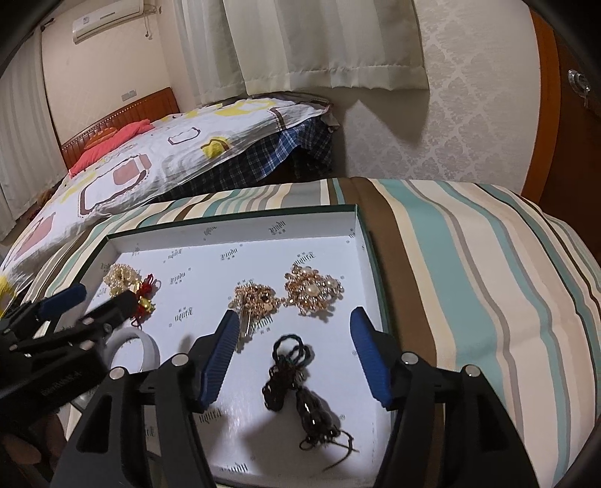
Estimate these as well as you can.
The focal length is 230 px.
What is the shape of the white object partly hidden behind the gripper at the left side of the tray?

A ring

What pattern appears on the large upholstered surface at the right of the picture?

Multicoloured stripes

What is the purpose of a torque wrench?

A torque wrench is used to tighten a fastener to a specified torque.

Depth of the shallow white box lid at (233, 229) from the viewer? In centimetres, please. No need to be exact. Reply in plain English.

The depth of the shallow white box lid at (233, 229) is 23 cm.

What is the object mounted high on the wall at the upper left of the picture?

An air conditioner

